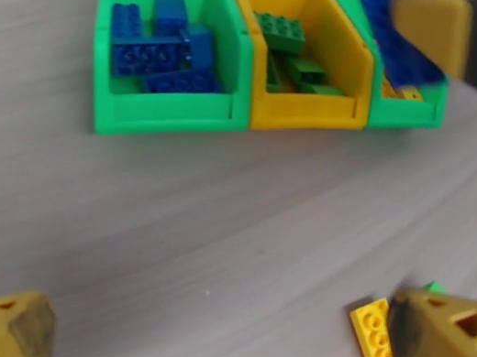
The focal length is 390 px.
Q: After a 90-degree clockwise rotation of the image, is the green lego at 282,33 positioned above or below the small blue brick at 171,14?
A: Below
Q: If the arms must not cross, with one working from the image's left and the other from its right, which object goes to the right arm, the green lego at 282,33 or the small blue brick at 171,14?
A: The green lego
